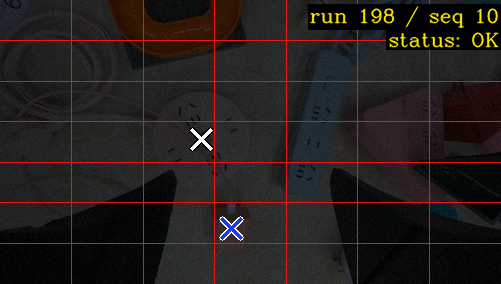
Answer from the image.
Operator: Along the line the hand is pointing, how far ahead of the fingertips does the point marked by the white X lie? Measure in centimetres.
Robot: about 9.2 centimetres
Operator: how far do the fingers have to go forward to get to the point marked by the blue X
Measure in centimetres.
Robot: about 2.7 centimetres
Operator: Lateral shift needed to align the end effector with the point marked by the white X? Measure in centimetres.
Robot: left by 5.6 centimetres
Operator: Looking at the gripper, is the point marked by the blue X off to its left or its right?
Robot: left
